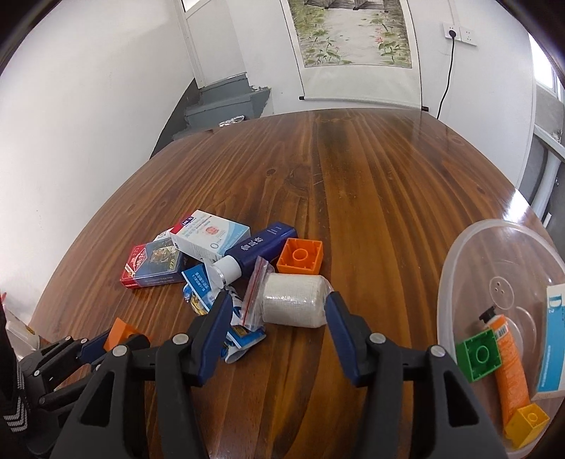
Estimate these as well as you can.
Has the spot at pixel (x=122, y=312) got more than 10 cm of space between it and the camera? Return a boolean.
True
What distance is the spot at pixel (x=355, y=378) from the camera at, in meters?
Around 0.063 m.
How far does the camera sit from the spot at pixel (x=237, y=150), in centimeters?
Roughly 44.0 cm.
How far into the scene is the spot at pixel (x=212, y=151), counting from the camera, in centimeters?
The camera is 47.9 cm from the spot at pixel (x=212, y=151).
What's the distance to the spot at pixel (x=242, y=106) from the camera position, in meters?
About 1.247 m.
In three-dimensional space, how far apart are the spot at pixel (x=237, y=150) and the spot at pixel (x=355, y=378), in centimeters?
About 46.6 cm apart.
